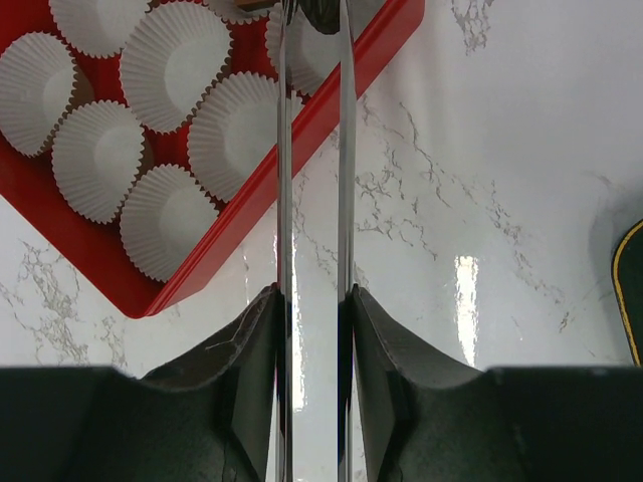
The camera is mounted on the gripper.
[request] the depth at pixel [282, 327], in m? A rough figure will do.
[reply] 0.13 meters
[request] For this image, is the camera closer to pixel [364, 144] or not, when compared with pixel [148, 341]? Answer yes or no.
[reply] Yes
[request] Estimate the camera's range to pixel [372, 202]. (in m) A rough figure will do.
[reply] 0.25 meters
